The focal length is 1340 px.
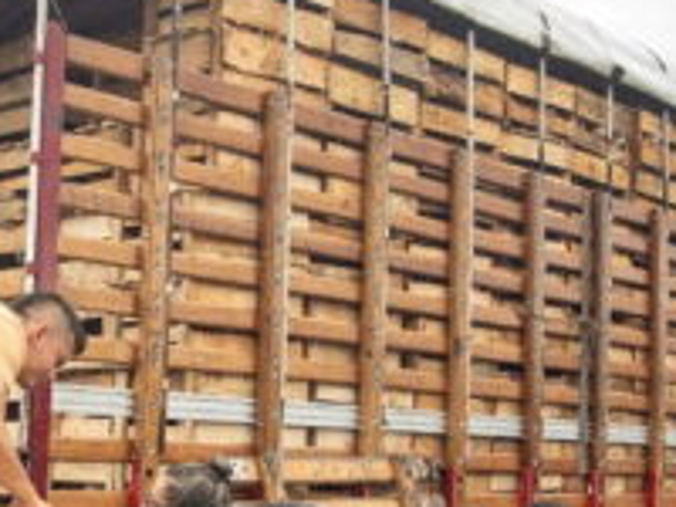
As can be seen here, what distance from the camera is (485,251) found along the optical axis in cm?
702

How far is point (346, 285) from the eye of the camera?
6.06 meters

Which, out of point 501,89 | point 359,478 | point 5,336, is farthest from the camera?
point 501,89

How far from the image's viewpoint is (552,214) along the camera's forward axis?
7.50 metres

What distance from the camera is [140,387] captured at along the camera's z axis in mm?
5022

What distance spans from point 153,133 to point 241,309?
0.82 meters

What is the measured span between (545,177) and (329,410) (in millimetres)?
2189

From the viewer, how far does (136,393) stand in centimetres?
503

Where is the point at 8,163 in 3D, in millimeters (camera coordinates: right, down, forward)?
(-1302, -360, 5227)

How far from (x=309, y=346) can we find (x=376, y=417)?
485 mm

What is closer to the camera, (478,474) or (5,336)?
(5,336)

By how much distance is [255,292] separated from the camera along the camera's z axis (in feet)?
18.4

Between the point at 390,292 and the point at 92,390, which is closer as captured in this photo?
the point at 92,390

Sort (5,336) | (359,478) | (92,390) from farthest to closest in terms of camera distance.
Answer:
(359,478) → (92,390) → (5,336)

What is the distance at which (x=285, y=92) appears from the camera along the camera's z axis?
579 cm

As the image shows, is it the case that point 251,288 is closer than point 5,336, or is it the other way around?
point 5,336

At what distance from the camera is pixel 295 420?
18.7ft

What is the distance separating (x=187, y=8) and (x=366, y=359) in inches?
68.2

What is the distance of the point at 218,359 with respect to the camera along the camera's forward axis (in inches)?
211

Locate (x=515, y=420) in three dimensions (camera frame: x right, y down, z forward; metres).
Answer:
(0.91, 0.87, 7.09)

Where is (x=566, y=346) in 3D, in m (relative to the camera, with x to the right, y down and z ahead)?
(1.22, 0.51, 7.52)

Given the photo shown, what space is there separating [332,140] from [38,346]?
2.59 metres

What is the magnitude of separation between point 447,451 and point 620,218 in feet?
7.05
